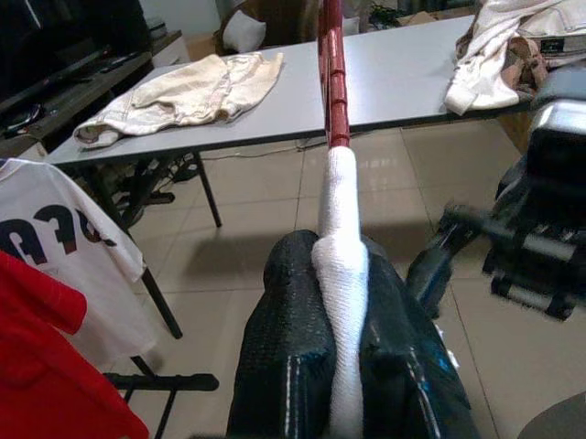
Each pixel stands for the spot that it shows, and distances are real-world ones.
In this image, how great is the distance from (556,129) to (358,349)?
0.495 feet

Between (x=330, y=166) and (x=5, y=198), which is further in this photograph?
(x=5, y=198)

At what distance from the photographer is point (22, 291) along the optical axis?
22.47 inches

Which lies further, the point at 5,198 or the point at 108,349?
the point at 108,349

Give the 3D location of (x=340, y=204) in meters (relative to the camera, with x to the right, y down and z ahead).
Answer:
(0.010, -0.004, 0.080)

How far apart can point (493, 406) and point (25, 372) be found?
3.322ft

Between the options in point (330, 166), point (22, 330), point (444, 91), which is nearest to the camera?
point (330, 166)

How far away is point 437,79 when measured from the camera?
2.593 ft

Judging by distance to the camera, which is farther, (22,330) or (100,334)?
(100,334)

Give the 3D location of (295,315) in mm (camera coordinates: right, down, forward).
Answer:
(0, 16, 62)

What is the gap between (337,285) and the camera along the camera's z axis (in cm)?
6.5

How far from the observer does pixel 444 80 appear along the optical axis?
30.76 inches

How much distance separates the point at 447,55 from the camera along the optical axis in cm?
87.9

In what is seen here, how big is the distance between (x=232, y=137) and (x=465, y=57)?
1.605 ft

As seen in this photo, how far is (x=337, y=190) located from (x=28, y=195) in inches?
29.16

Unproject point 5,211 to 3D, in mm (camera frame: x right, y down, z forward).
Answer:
(-500, -20, 633)

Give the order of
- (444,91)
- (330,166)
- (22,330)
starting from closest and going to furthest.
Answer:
(330,166) < (22,330) < (444,91)

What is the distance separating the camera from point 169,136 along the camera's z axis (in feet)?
2.56

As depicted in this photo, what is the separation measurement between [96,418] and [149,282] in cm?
38.4

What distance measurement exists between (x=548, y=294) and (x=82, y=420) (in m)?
0.86

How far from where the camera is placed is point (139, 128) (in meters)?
0.81

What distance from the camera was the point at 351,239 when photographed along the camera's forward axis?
0.07 meters

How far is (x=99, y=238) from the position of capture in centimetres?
75.3
